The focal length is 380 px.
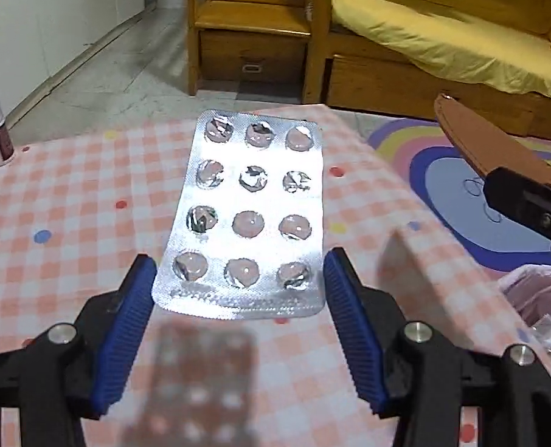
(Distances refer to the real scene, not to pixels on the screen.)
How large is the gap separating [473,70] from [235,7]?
962 millimetres

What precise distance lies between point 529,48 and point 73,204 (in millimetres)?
1896

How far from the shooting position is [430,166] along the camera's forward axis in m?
1.119

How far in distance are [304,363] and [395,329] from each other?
141 millimetres

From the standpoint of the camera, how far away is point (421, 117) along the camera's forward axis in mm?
1324

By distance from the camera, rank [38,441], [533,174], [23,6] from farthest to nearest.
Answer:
[23,6] > [533,174] > [38,441]

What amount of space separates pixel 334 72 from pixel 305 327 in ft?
3.850

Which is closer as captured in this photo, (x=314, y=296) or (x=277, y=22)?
(x=314, y=296)

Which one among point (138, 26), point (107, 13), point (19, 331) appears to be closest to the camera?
point (19, 331)

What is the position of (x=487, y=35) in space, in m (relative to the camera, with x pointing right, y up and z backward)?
(0.936, 0.756, -1.269)

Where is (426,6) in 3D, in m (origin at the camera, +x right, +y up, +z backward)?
(0.747, 0.990, -1.451)

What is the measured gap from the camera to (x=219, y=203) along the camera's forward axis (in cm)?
14.1

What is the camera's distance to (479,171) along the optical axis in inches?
6.27

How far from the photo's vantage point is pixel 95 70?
57.30 inches

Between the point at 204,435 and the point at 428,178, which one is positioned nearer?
the point at 204,435

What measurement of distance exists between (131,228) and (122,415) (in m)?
0.146

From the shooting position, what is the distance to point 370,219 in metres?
0.303

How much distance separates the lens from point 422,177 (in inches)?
42.40

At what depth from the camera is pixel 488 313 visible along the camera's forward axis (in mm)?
242

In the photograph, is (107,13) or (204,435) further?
(107,13)

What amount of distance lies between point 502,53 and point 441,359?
1.510m

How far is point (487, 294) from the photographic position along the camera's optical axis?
0.841 feet

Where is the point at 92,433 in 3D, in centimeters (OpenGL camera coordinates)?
(-9.3, -11.7, -16.1)
